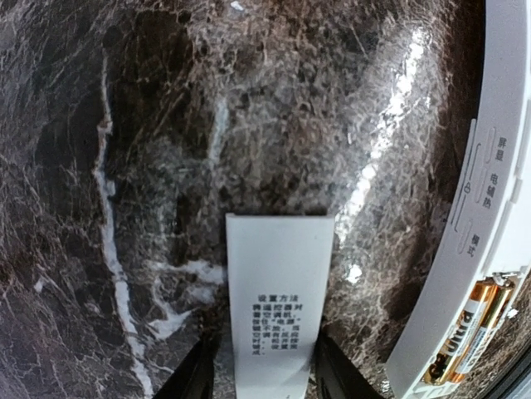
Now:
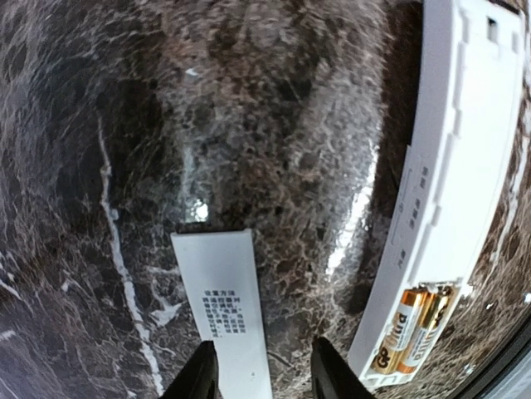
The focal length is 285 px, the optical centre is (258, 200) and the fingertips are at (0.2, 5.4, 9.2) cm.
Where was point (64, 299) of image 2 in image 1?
[37, 302]
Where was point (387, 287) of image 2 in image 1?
[449, 281]
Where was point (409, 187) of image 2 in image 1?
[478, 163]
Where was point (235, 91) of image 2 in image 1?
[290, 33]
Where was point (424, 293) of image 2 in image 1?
[492, 286]
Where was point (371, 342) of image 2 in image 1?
[425, 348]
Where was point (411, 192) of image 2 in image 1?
[483, 168]
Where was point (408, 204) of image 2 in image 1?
[479, 181]
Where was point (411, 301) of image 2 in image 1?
[479, 295]
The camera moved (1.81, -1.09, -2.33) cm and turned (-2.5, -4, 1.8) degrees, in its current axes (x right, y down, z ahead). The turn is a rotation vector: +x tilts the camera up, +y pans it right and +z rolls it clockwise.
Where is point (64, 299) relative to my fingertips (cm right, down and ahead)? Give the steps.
Match in image 1: (37, 302)
Lens distortion: too large to triangulate
Depth by eye ≈ 12.1 cm
Right of the camera ≈ -10.3 cm
Down from the camera ≈ 5.3 cm
Offset = (right, down, depth) - fingertips = (-10.3, 5.3, 12.1) - (0.2, 5.4, 9.2) = (-10.5, -0.1, 2.9) cm
Between the fingers? no
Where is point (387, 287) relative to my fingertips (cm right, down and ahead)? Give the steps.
Match in image 1: (449, 281)
Lens distortion: too large to triangulate
Depth by eye ≈ 9.0 cm
Right of the camera ≈ 4.5 cm
Down from the camera ≈ 3.0 cm
Offset = (right, down, depth) - fingertips = (4.5, 3.0, 9.0) - (0.2, 5.4, 9.2) = (4.3, -2.4, -0.2) cm
Between the fingers? no
